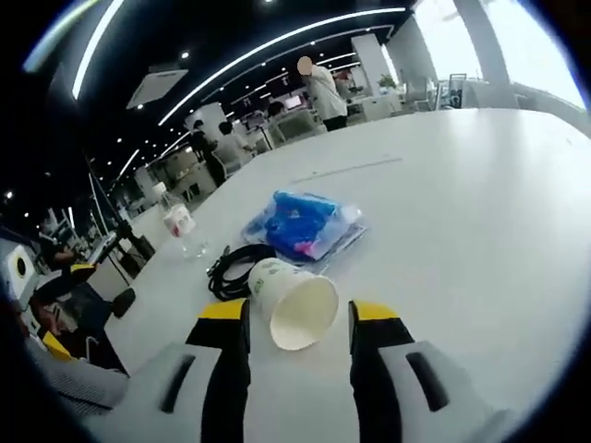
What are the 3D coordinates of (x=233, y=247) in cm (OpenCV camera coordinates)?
(-12.6, 5.8, 36.0)

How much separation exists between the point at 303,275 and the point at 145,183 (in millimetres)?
5909

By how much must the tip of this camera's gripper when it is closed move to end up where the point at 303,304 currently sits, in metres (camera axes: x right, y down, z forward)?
(-0.007, 0.014, 0.018)

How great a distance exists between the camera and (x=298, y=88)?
262.5 cm

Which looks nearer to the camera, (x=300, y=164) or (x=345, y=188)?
(x=345, y=188)

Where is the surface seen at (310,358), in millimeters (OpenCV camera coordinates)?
(11, 126, 142)

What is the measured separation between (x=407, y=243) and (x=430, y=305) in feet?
0.288

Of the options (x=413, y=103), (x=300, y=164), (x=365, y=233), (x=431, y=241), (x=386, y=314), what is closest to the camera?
(x=386, y=314)

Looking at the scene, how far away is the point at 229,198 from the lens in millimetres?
628

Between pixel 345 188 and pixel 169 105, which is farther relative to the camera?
pixel 169 105

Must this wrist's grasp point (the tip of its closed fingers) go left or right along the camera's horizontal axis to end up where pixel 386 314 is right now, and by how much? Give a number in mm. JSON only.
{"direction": "right", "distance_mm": 35}

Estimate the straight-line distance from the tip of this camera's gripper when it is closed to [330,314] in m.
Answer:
0.049

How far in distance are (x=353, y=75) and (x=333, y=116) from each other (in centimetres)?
406.9

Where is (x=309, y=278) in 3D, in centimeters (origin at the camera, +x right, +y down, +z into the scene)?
(0.9, 4.7, 14.7)

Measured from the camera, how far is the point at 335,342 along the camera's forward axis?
0.147m

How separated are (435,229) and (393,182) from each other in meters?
0.152

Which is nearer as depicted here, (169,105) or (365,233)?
(365,233)

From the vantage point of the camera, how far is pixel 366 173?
397 millimetres

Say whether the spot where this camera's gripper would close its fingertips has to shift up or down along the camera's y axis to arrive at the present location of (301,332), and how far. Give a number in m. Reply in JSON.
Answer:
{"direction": "down", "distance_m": 0.044}

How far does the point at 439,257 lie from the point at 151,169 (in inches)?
240.69

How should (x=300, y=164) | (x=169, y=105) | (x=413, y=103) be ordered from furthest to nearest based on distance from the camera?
(x=169, y=105) → (x=413, y=103) → (x=300, y=164)

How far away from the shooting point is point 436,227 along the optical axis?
20.1 cm

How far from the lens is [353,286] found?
192 mm

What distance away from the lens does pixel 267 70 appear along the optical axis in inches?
170.99

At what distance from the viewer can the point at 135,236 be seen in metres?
0.655

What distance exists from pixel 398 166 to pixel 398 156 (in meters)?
0.063

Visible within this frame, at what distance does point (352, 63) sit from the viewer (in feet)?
13.232
